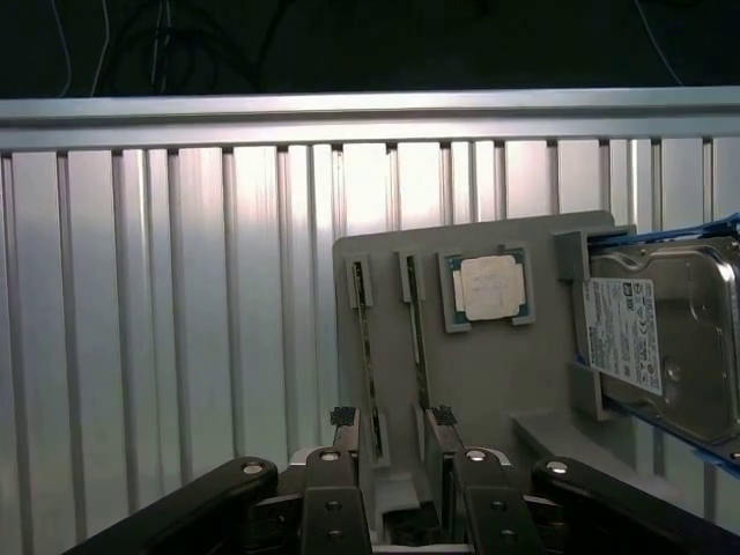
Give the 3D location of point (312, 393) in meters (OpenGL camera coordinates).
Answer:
(-0.041, -0.080, -0.331)

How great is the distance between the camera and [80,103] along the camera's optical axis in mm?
322

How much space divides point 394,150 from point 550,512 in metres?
0.283

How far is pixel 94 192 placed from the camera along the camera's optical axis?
0.325 meters

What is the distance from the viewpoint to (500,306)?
1.028 ft

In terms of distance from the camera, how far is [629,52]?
1.181 meters

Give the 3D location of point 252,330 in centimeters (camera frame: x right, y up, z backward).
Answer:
(-8.4, -3.4, -32.9)

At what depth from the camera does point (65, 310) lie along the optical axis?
12.81 inches

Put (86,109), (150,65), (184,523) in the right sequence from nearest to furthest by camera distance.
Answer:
(184,523), (86,109), (150,65)

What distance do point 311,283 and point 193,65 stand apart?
1.080 metres

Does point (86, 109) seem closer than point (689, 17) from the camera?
Yes

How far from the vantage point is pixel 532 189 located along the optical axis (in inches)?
13.14

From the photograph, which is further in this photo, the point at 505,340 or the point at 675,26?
the point at 675,26

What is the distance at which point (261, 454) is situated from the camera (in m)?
0.330

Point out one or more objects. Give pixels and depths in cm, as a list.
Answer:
- metal hard drive (664, 335): 22.8 cm
- matt grey moulded holder tray (496, 382): 32.6 cm
- square silver processor chip (491, 288): 31.3 cm

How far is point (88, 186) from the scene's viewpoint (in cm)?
32.5

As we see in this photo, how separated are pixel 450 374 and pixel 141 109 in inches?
11.44

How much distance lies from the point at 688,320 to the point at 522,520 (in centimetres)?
18.1
